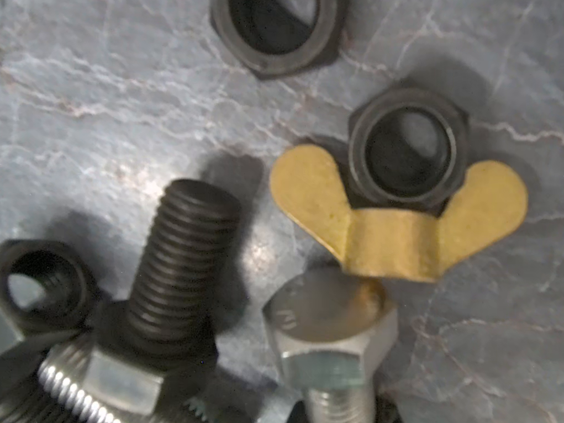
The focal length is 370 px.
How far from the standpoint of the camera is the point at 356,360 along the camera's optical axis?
6.3cm

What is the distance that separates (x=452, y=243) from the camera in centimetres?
6.4

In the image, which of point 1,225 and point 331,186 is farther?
point 1,225

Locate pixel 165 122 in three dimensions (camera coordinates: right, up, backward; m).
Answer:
(-0.023, 0.017, -0.082)

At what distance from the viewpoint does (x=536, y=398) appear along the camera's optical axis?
0.083 meters

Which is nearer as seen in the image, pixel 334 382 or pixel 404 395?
pixel 334 382

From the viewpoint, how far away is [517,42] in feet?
0.206

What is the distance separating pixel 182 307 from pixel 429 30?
2.68 inches

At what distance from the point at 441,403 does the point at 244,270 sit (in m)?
0.058

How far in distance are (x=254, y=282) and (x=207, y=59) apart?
0.046 m

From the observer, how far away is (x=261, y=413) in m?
0.101

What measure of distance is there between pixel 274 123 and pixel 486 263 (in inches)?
2.10

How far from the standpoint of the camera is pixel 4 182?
96 millimetres

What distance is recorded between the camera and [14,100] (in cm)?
8.9

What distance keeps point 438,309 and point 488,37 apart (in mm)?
54

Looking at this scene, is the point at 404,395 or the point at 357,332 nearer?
the point at 357,332

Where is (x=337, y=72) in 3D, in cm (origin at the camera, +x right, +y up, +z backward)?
(1.1, 2.5, -7.1)

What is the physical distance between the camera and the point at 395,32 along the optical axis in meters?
0.067

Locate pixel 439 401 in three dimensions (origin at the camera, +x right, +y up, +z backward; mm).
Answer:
(40, -45, -89)

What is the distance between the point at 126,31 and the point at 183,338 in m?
0.058

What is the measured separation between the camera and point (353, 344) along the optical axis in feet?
0.205
